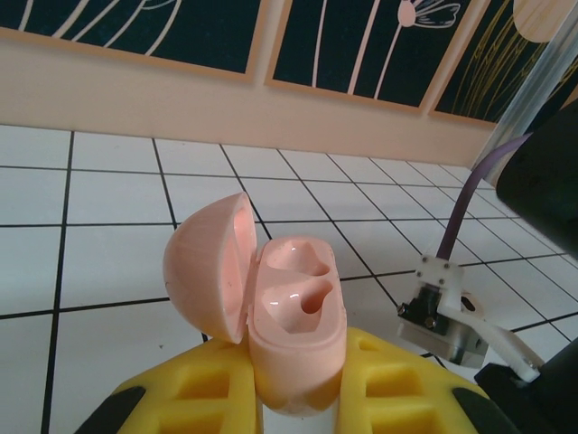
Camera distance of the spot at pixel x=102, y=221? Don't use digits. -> Thirty-four centimetres.
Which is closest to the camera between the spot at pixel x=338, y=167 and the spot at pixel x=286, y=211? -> The spot at pixel x=286, y=211.
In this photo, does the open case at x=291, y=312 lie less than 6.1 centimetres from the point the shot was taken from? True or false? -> False.
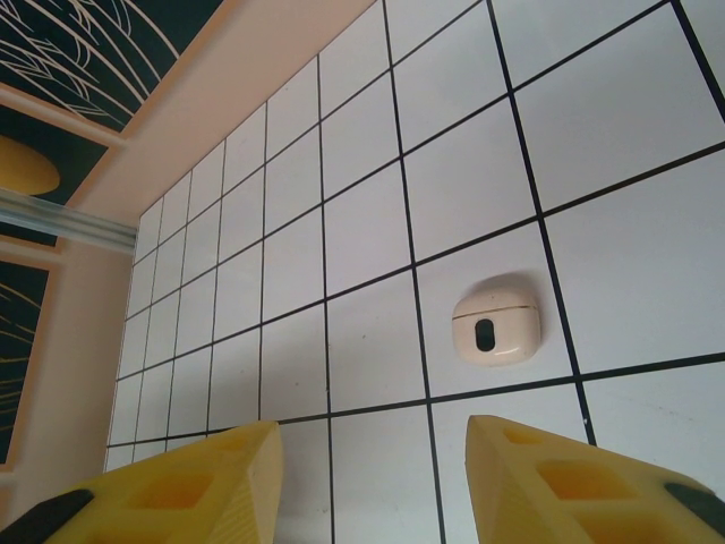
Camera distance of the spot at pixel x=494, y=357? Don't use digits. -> Twenty-six centimetres.
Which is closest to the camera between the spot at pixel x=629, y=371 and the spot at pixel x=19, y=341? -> The spot at pixel x=629, y=371.
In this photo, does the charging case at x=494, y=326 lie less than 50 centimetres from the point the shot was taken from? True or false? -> True.
